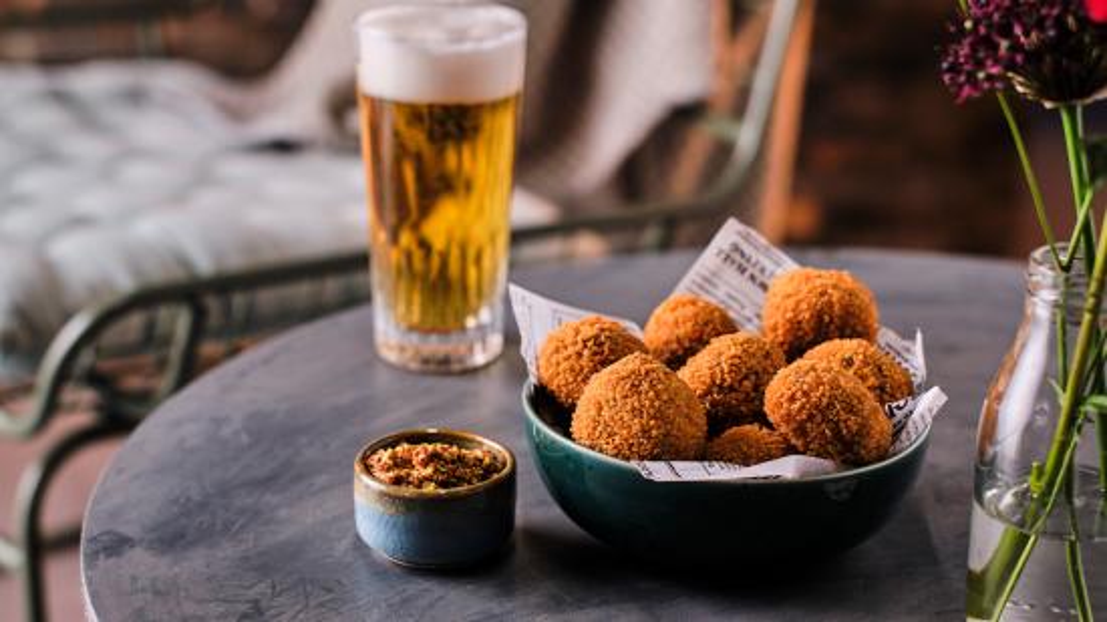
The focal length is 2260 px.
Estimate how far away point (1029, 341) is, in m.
0.74
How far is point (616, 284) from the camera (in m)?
1.11
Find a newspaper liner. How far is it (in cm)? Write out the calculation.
Pixel: (743, 298)
Edge pixels: (510, 286), (940, 407)
Apparent span = sqrt((940 - 510)**2 + (407 - 286)**2) = 447 px
True span ~ 18.1 cm
Depth = focal length * true span / apparent span = 2260 * 18.1 / 447 = 91.5 cm
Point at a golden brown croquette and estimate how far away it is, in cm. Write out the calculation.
Pixel: (641, 413)
Edge pixels: (578, 401), (705, 425)
Apparent span = sqrt((705 - 578)**2 + (425 - 401)**2) = 129 px
True span ~ 4.5 cm
Depth = focal length * true span / apparent span = 2260 * 4.5 / 129 = 78.8 cm
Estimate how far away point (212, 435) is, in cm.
93.2
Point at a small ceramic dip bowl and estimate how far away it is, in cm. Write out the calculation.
Pixel: (435, 508)
Edge pixels: (355, 508), (514, 508)
Apparent span = 514 - 355 = 159 px
True span ~ 5.7 cm
Depth = focal length * true span / apparent span = 2260 * 5.7 / 159 = 81.0 cm
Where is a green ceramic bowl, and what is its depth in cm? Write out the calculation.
Pixel: (713, 502)
Edge pixels: (544, 482), (886, 518)
Apparent span = sqrt((886 - 544)**2 + (518 - 482)**2) = 344 px
True span ~ 11.9 cm
Depth = focal length * true span / apparent span = 2260 * 11.9 / 344 = 78.2 cm
